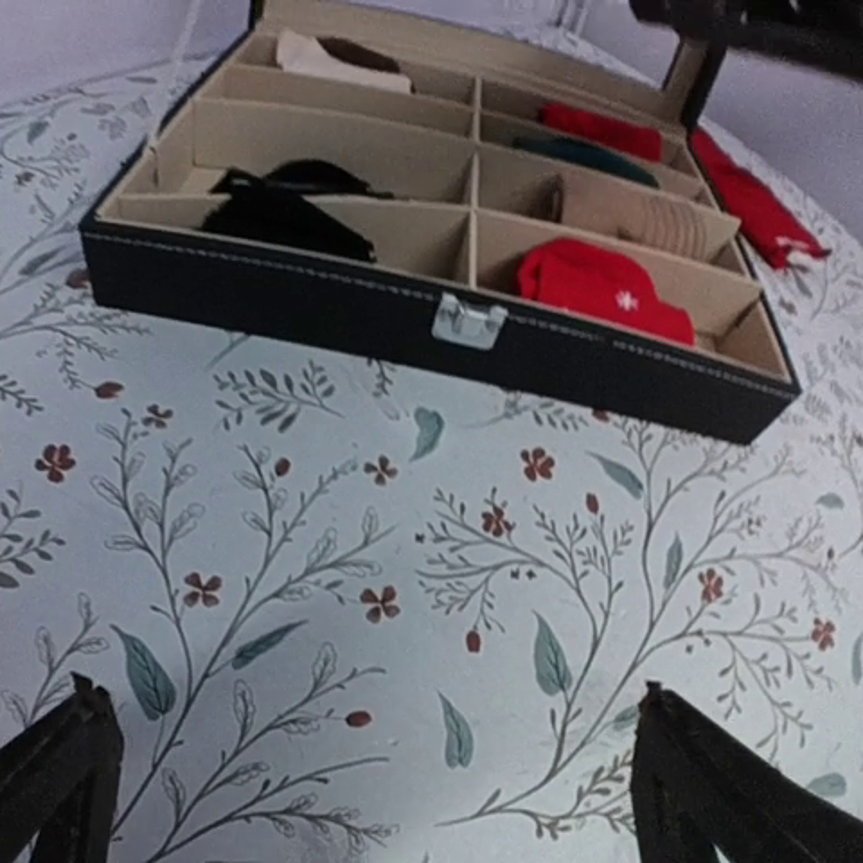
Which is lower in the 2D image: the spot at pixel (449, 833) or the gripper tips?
the spot at pixel (449, 833)

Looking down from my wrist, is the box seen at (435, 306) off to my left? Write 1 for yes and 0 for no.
0

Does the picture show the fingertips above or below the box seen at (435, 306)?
below

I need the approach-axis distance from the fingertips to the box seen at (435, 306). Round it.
17 centimetres

